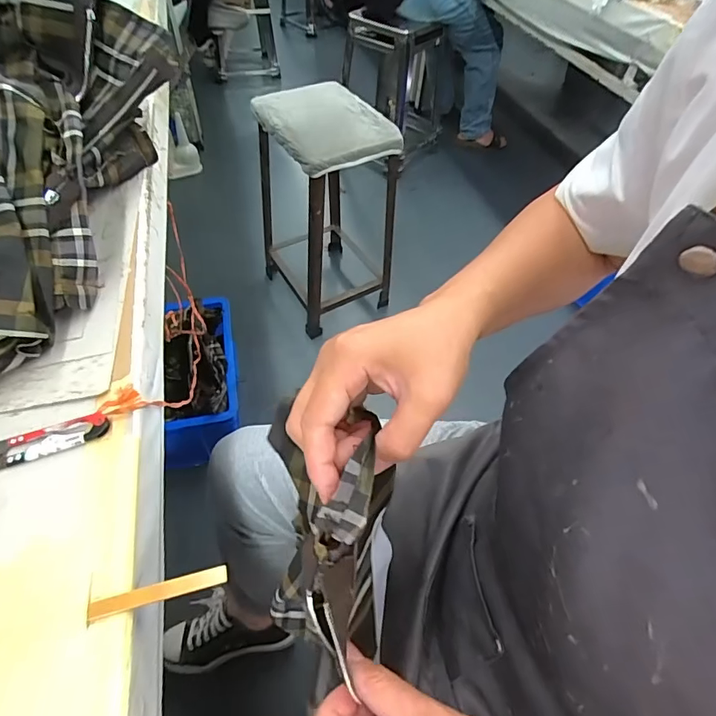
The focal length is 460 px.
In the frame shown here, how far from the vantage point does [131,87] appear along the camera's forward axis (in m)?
0.48

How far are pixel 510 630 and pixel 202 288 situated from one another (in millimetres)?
1173

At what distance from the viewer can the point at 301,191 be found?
129.6 centimetres

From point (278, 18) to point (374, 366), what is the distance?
2.75 m

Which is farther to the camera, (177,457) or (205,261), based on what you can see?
(205,261)

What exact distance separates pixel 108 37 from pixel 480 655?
696 millimetres

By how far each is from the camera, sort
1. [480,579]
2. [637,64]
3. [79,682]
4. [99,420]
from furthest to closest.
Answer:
1. [637,64]
2. [480,579]
3. [99,420]
4. [79,682]

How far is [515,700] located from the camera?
1.134 ft

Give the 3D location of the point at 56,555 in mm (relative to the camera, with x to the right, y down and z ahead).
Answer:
(-188, 122, 289)

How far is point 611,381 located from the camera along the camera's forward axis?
0.23m

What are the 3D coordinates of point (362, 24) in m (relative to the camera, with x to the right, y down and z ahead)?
(0.012, -1.128, 1.498)

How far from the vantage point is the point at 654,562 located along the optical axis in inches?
8.23

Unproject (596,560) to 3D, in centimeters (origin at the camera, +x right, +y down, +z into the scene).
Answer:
(11.2, 9.4, 22.9)

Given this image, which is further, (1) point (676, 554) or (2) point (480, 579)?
(2) point (480, 579)

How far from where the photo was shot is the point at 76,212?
0.39 metres

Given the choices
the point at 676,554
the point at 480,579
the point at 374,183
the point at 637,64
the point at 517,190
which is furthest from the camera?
the point at 517,190

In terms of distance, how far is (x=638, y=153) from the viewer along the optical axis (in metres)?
0.27

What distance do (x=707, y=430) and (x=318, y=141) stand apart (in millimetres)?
941

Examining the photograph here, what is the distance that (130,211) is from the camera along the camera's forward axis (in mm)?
489

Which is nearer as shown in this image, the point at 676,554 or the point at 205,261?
the point at 676,554

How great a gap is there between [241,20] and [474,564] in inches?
99.01

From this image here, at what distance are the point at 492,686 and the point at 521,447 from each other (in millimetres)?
206

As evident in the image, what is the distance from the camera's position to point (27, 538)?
295mm
